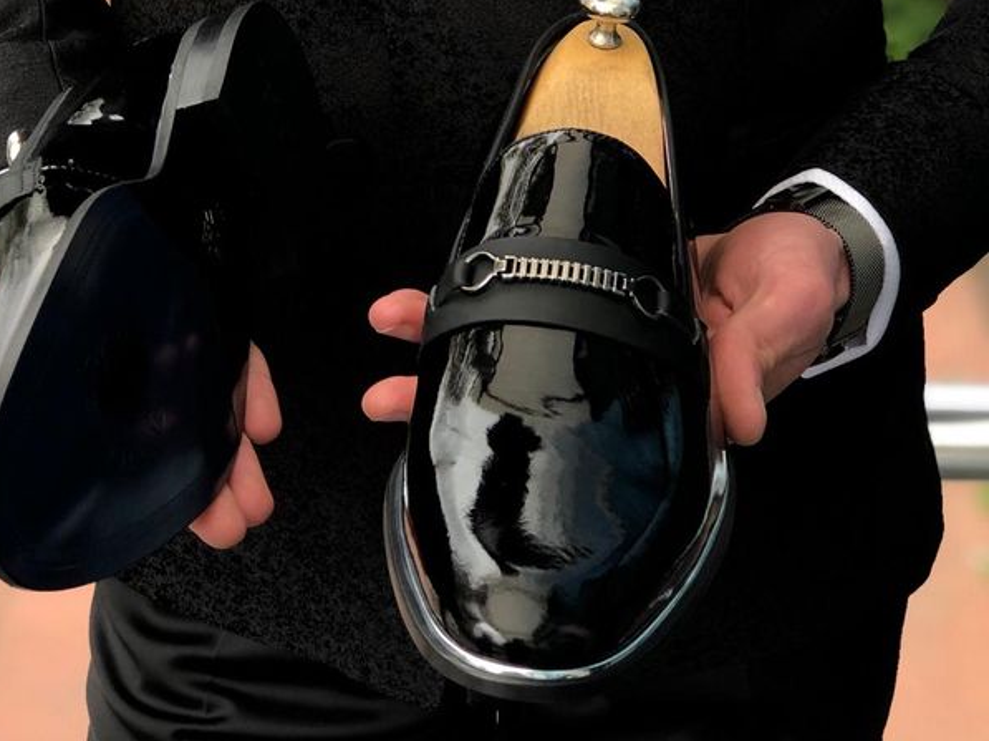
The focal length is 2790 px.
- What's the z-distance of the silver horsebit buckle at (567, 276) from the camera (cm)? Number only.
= 104.1
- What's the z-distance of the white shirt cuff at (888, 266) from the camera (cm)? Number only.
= 120.3
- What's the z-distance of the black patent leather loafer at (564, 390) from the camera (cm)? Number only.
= 102.0
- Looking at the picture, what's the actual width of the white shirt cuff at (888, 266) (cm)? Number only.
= 8.0
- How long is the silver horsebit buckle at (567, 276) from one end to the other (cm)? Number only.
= 7.9
